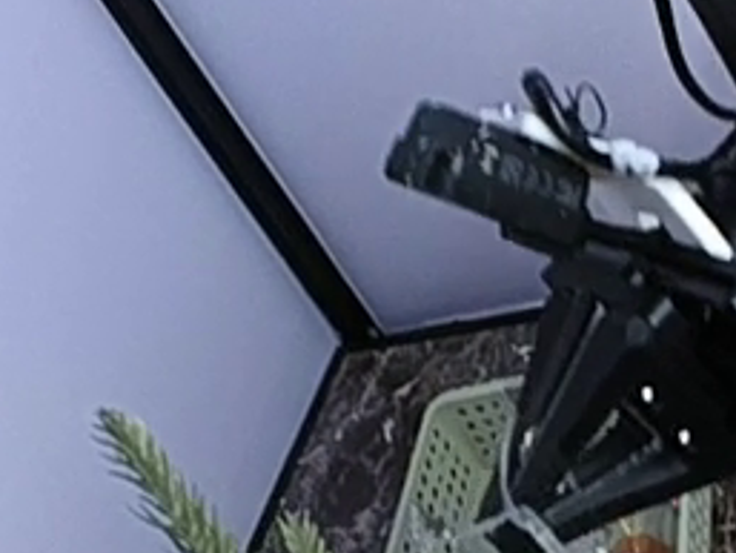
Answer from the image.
Taking depth into account, what's the distance between point (12, 47) and point (133, 1)? Measure in mm. Return JSON.
Answer:
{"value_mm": 139}
Taking depth into account, what's the distance between point (47, 136) and point (413, 273)? Measure in mm. Return JSON.
Answer:
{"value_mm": 412}
Taking depth into account, what's the distance between point (494, 50) and point (327, 436)? Measure in mm. Return JSON.
Answer:
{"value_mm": 388}
Depth comparison between point (47, 136) and point (413, 273): which is farther? Return JSON.
Answer:
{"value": "point (413, 273)"}
How far back from the lens is point (525, 127)? Measure in mm. Return JSON.
Answer:
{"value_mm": 254}
Tell me the distance from the viewpoint to point (494, 50). Measure in mm. Return JSON.
Answer:
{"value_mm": 811}
Estimate the camera's range to point (327, 436). Measure in mm. Return JSON.
Answer:
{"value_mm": 923}
